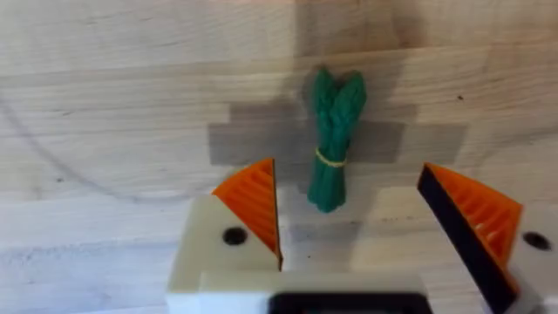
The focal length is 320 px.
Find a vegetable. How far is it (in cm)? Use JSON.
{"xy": [332, 139], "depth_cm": 19.8}
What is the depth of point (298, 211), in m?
0.255
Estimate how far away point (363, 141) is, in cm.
22.5
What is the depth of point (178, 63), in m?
0.191
